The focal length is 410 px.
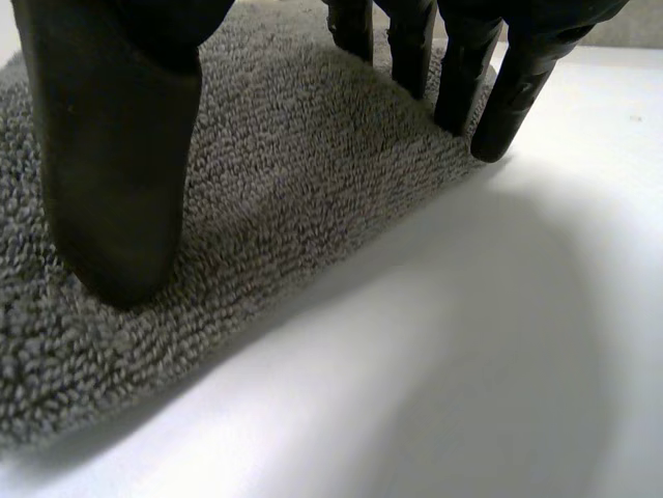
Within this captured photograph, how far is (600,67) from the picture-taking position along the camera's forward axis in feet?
1.278
